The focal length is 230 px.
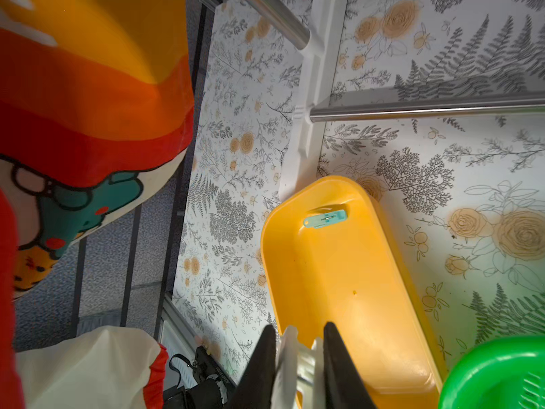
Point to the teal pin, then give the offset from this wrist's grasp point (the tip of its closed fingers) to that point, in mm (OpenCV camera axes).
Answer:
(325, 218), offset (59, -34, 197)

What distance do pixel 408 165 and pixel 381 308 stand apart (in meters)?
0.16

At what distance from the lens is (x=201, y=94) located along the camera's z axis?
2.002 ft

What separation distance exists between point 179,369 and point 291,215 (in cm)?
47.6

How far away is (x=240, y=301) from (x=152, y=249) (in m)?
0.33

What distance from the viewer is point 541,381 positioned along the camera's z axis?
0.15 metres

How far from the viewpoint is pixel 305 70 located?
1.004 ft

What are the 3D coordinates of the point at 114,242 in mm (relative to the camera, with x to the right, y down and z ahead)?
(-366, 83, 579)

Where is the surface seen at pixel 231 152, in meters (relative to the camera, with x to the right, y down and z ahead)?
(-0.083, -0.101, 0.493)

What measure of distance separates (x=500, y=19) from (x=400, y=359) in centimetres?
33.8

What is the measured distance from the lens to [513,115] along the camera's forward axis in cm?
18.6

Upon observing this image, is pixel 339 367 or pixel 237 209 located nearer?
pixel 339 367

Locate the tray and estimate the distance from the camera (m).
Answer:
(348,301), 0.287 m

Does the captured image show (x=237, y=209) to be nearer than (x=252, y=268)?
No

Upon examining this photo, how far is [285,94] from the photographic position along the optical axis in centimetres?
39.1

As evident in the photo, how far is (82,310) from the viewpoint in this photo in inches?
22.48

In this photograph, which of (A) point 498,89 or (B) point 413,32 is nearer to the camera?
(A) point 498,89

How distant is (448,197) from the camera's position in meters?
0.22

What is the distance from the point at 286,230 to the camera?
33.5 centimetres

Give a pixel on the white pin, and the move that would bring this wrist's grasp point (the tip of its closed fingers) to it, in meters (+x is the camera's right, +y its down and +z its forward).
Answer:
[284,357], offset (-0.006, -0.001, -0.014)
